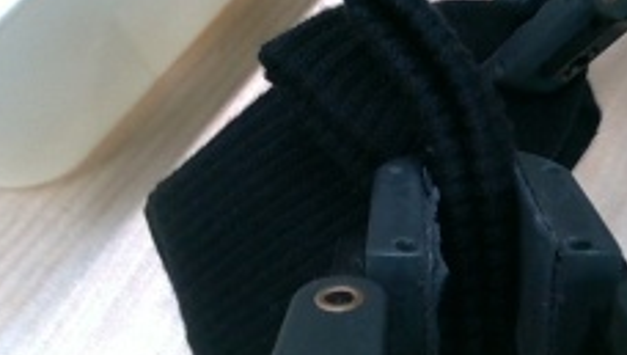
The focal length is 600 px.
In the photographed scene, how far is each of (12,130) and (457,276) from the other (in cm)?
12.3

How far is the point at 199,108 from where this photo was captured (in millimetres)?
205

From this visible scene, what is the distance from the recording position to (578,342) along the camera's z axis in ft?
0.229

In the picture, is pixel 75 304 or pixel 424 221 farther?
pixel 75 304

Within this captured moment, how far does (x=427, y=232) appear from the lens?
3.07 inches

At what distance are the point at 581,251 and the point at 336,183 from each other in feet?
0.143

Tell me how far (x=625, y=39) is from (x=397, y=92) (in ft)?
0.496

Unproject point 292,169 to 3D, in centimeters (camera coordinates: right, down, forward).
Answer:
(-0.3, -0.1, 10.1)

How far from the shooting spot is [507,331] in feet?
0.288

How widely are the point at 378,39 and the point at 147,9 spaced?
9.7 centimetres

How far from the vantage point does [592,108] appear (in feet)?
0.568

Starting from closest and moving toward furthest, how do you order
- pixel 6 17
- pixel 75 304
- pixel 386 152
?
pixel 386 152 → pixel 6 17 → pixel 75 304

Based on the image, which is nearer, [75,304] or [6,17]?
[6,17]

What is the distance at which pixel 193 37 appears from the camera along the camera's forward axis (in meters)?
0.204

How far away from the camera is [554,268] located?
0.068m

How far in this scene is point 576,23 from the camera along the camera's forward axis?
0.467ft

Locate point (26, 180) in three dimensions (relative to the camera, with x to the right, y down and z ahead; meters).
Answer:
(-0.082, 0.001, 0.189)

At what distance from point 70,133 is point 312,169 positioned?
106 millimetres

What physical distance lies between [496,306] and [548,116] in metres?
0.088

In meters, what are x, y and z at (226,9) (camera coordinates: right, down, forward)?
(-0.029, -0.058, 0.214)

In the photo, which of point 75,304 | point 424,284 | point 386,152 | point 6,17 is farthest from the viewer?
point 75,304

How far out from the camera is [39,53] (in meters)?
0.148

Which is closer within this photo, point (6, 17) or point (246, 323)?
point (246, 323)
